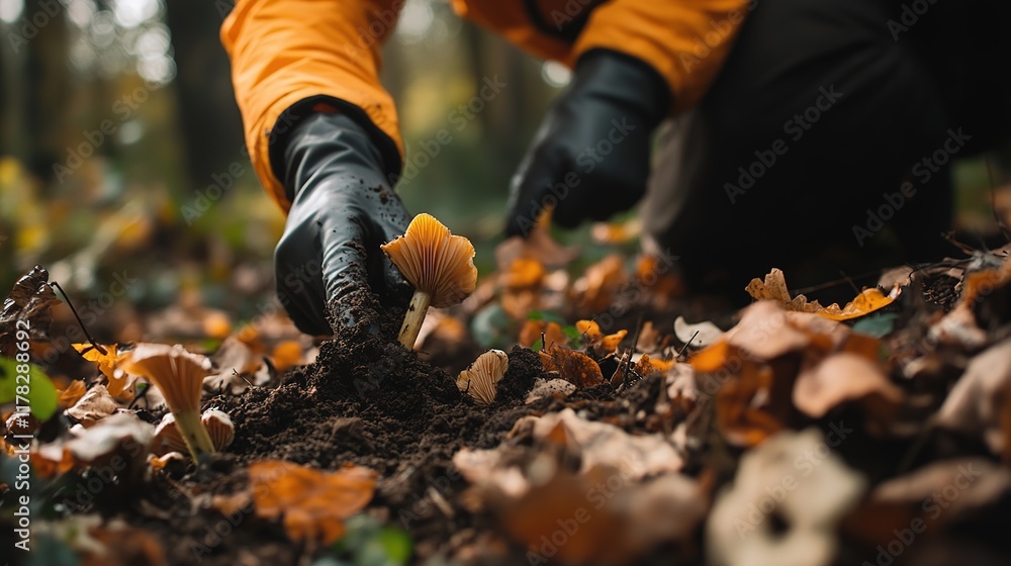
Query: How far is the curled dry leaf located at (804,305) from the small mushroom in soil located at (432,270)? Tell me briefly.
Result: About 24.8 cm, straight-line.
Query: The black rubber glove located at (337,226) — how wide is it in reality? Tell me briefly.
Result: I'd estimate 9.5 cm.
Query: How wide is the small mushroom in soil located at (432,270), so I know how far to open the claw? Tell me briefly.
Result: 6.3 cm, roughly.
